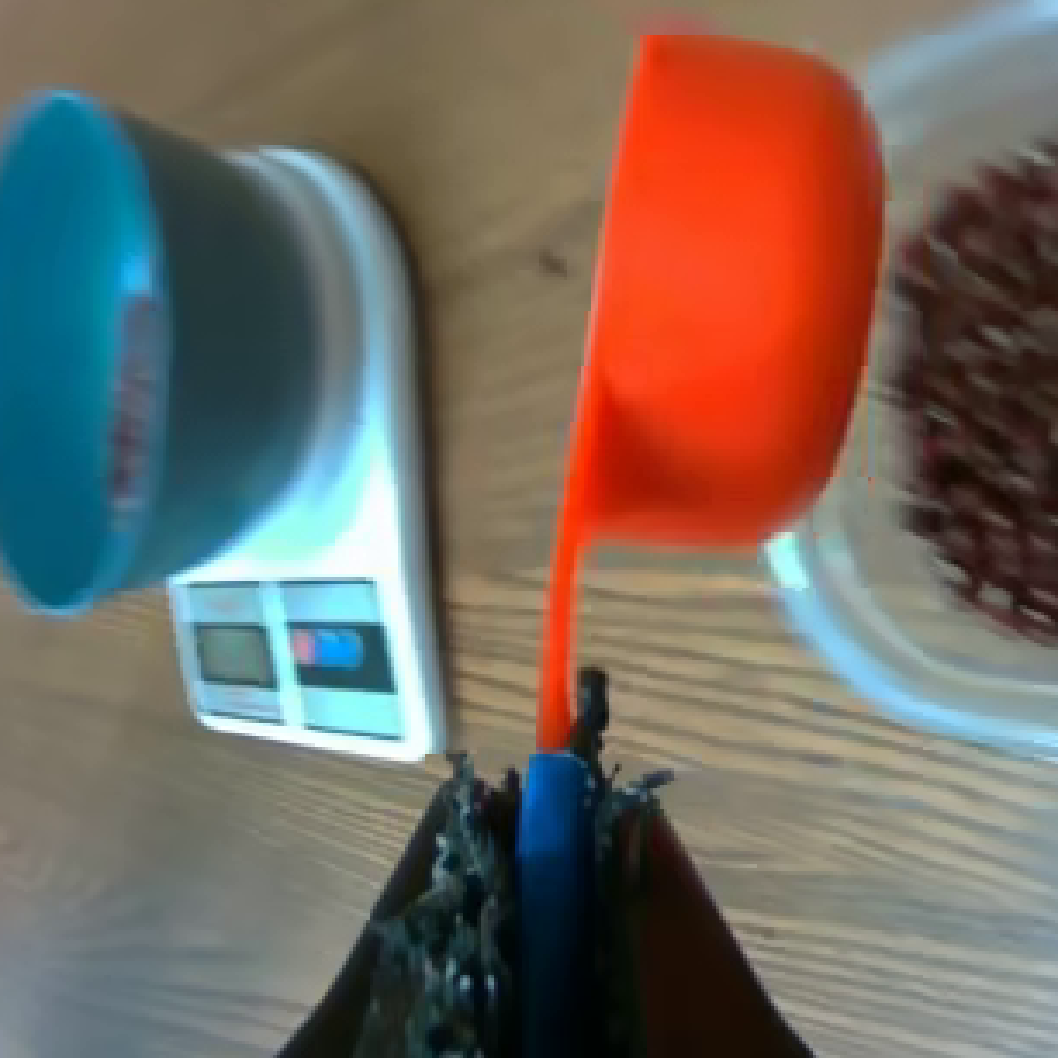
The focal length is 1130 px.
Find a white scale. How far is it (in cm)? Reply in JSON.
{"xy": [302, 610], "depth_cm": 40.4}
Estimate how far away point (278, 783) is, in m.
0.45
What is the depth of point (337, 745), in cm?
40.1
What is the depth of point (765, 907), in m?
0.29
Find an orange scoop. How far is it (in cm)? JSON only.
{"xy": [741, 247], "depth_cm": 11.5}
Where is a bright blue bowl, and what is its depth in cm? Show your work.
Position in the image: (150, 233)
Edges: (138, 119), (138, 586)
Size in the image = 586 - 119 = 467 px
Real size: about 13.7 cm
Depth = focal length * real size / size in the image = 1130 * 13.7 / 467 = 33.1 cm
